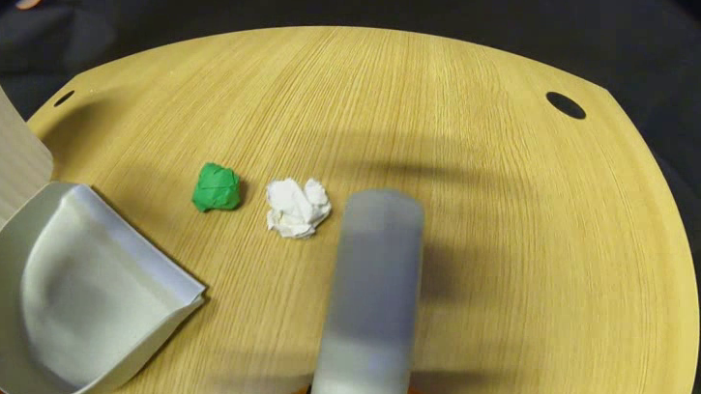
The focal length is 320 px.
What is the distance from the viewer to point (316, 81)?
11.05 inches

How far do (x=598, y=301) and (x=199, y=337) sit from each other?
27.2cm

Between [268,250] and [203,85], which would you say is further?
[203,85]

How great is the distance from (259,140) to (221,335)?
164mm

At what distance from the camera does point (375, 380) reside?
3.42 inches

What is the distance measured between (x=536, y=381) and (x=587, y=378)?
48 millimetres

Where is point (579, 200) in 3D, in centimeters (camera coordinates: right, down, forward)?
(19.1, -0.9, 20.9)

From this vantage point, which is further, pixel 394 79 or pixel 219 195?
pixel 394 79

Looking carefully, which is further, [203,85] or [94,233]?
[203,85]

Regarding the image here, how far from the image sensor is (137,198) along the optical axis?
0.208m

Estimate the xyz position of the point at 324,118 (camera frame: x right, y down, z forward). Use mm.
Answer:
(-20, -74, 247)

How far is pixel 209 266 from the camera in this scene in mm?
174

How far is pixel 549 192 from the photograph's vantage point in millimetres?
210

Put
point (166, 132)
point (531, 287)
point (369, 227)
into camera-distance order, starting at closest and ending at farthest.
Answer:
1. point (369, 227)
2. point (531, 287)
3. point (166, 132)

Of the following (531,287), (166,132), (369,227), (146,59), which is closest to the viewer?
(369,227)

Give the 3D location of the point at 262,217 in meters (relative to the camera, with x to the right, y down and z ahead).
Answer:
(-0.056, 0.014, 0.193)

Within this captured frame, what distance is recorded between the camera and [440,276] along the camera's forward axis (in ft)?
0.559

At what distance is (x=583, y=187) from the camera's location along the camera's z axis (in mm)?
218

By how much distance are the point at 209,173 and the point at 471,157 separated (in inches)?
7.26

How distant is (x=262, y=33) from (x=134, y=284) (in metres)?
0.388

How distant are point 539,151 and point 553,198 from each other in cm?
5.6

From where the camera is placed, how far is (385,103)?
257mm

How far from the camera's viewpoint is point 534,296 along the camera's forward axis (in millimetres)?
161
